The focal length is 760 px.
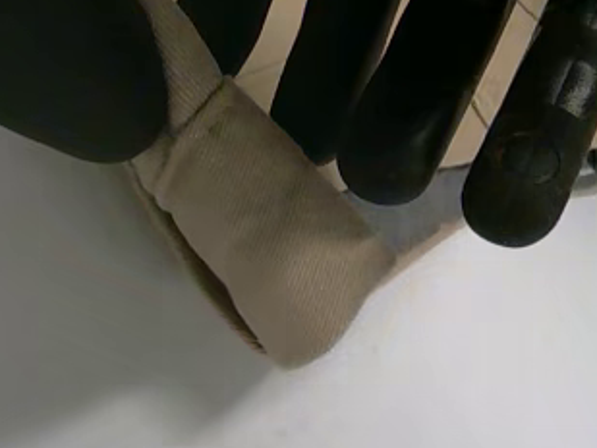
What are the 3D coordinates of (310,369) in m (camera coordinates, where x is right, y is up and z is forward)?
(0.003, -0.037, 0.195)

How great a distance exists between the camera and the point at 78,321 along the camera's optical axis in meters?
0.15

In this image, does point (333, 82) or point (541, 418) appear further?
point (541, 418)

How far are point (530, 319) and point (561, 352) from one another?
0.75 inches

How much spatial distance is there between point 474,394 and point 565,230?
14.2cm

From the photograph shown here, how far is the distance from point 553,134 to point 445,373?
0.14 m

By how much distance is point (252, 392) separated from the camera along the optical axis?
0.586 feet

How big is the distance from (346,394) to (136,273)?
6.7cm

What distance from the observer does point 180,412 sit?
0.16 meters

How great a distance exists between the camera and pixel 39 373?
0.14m

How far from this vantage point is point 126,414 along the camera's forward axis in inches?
6.02

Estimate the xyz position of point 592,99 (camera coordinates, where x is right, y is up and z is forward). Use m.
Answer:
(0.043, 0.018, 0.114)

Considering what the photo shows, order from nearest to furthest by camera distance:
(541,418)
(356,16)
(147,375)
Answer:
(356,16)
(147,375)
(541,418)

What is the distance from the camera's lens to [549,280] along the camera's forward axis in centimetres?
31.7

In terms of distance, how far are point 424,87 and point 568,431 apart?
19.4cm

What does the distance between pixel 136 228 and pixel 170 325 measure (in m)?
0.02

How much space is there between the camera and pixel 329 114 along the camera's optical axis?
0.14 m

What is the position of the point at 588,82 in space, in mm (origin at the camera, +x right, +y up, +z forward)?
(43, 21, 113)

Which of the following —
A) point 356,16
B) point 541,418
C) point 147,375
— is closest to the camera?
point 356,16

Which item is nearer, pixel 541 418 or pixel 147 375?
pixel 147 375

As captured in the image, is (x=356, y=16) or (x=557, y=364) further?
(x=557, y=364)

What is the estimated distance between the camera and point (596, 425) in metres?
0.29

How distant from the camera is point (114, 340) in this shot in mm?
159
